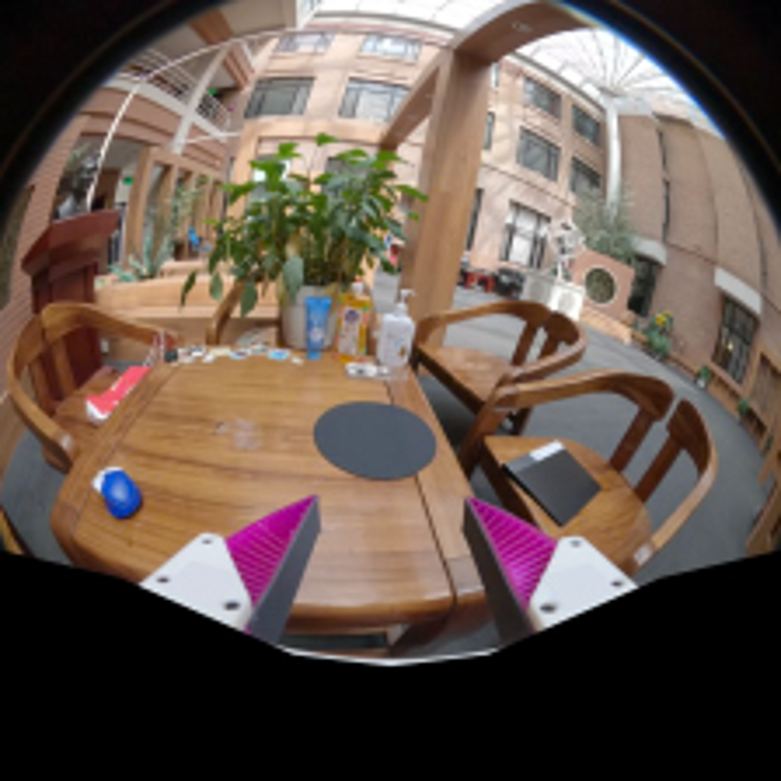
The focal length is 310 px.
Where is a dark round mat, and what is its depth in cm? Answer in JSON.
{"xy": [374, 441], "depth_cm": 51.2}
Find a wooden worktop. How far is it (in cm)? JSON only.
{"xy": [245, 437], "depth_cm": 45.7}
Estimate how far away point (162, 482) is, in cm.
32.4
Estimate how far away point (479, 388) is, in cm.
116.7
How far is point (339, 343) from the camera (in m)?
0.752
